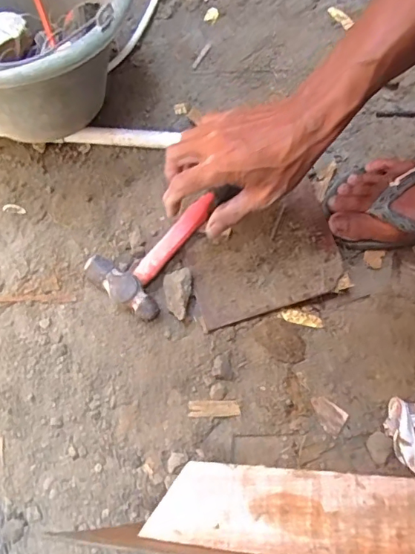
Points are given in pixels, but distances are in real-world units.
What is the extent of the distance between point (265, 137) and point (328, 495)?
292 millimetres

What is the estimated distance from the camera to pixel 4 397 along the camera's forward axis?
0.520m

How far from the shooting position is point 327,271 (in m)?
0.554

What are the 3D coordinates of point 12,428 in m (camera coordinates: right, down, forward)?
(-0.207, 0.161, 0.508)

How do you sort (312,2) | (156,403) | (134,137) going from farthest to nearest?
(312,2), (134,137), (156,403)

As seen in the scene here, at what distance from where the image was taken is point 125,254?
57.5cm

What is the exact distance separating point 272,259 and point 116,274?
179 mm

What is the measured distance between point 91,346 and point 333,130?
1.096ft

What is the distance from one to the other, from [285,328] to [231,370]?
0.077m

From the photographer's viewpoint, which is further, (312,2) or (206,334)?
(312,2)

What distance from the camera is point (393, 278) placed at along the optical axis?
57.7 centimetres

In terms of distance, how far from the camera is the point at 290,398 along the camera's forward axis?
0.528 metres

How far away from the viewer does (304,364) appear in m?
0.541

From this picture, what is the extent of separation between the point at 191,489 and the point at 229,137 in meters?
0.298

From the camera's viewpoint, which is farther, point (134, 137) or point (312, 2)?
point (312, 2)

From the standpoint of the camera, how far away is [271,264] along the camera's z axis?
0.557 m

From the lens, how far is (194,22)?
0.674 m

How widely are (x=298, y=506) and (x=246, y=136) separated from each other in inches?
11.95

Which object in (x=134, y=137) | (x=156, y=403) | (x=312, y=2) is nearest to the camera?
(x=156, y=403)

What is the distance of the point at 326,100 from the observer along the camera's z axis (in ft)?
1.384

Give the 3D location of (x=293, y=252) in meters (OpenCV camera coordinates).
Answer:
(0.096, -0.027, 0.554)

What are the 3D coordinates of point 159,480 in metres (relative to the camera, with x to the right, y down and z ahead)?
(-0.050, 0.211, 0.500)
